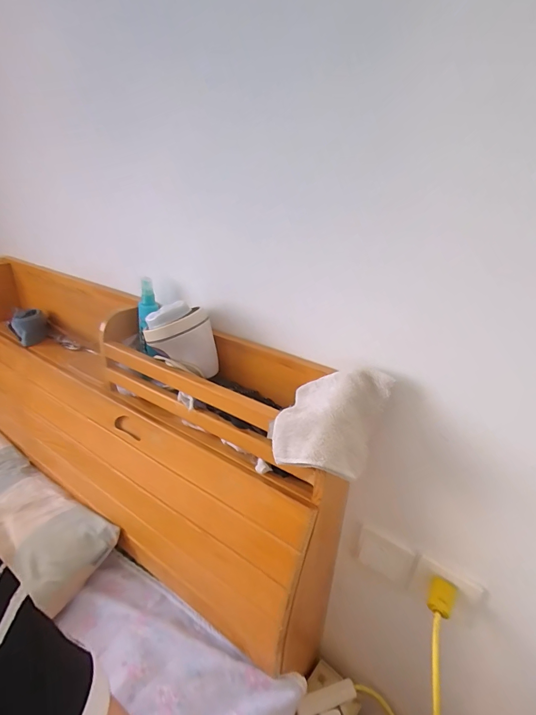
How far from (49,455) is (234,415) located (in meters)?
0.564

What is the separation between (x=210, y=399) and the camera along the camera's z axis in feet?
1.848

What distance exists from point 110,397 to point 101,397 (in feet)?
0.079

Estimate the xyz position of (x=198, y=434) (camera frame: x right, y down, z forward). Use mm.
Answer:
(-116, 129, 624)

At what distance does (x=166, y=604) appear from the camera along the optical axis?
0.690m

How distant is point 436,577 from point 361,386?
307 mm

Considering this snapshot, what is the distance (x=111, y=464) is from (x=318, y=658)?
0.589m

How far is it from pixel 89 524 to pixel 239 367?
1.476 feet

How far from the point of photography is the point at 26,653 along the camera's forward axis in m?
0.244

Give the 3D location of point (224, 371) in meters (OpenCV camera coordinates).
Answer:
(-0.073, 0.023, 0.626)

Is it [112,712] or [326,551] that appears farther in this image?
[326,551]

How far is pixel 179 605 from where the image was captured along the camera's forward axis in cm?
68.6

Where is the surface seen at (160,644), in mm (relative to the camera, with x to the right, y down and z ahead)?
(-179, 475, 619)

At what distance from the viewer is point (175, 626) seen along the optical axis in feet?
2.091

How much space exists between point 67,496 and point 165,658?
387mm

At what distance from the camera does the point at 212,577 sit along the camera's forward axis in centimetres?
61.6

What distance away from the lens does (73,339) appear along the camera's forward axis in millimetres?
864

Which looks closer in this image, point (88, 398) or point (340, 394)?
point (340, 394)

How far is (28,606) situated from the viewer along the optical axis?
9.84 inches

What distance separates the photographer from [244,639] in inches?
22.74

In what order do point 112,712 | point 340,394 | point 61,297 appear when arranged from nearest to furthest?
1. point 112,712
2. point 340,394
3. point 61,297

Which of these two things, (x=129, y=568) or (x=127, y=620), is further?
(x=129, y=568)

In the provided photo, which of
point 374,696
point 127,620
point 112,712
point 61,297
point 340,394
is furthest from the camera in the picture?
point 61,297
